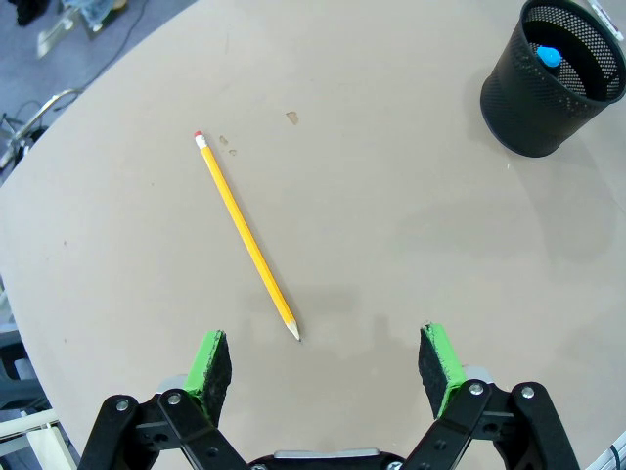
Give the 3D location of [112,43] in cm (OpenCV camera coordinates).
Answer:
(-108.7, -106.9, 150.5)

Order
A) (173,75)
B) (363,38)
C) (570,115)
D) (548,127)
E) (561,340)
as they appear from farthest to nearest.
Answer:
(173,75) → (363,38) → (561,340) → (548,127) → (570,115)

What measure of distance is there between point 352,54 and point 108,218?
0.841 ft

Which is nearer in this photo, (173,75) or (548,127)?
(548,127)

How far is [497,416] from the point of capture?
87mm

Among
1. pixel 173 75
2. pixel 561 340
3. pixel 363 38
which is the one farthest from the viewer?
pixel 173 75

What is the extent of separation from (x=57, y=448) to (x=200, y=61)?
117.2 centimetres

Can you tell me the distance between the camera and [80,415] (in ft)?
0.881

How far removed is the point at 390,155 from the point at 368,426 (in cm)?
20.0

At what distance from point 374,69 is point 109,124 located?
0.829 ft

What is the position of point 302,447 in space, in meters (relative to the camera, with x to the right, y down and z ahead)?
(-0.007, 0.158, 0.238)

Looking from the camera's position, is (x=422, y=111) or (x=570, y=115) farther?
(x=422, y=111)

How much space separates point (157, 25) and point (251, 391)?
1.886m

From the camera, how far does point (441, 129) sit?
0.248 m

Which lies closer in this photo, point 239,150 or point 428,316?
point 428,316

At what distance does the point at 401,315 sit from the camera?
23.9 cm

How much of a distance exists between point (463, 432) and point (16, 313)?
17.09 inches

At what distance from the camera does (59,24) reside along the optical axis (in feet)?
5.320

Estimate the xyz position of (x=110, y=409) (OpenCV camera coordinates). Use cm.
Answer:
(-6.1, 5.1, 8.6)

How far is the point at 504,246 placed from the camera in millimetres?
233

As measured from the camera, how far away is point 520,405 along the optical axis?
0.276ft

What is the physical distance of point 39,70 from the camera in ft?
5.213

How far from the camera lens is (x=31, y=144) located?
129.3cm
